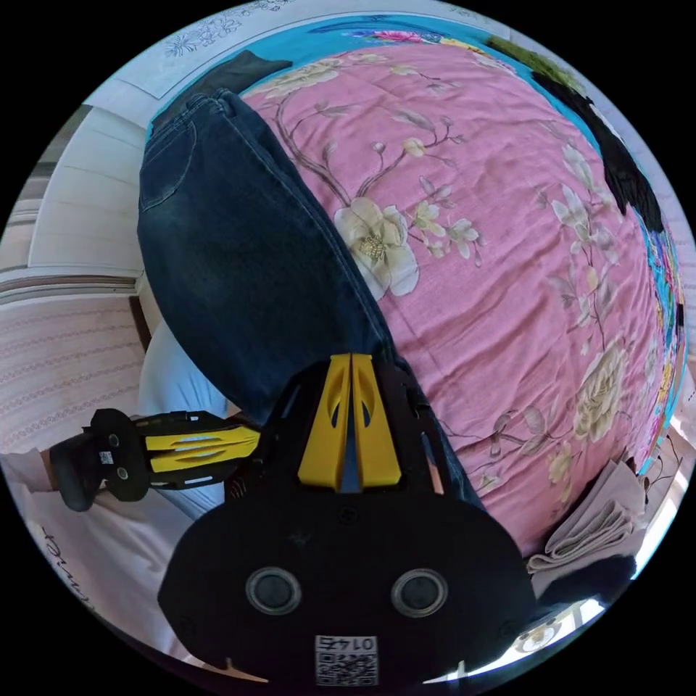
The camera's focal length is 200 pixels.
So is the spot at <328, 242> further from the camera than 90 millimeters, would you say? yes
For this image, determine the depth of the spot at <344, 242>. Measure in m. 0.218 meters
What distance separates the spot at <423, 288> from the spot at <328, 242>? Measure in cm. 12.3 centimeters
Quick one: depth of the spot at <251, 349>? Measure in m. 0.261 meters
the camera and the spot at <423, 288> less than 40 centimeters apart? yes
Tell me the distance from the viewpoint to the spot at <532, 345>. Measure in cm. 21.8 centimeters
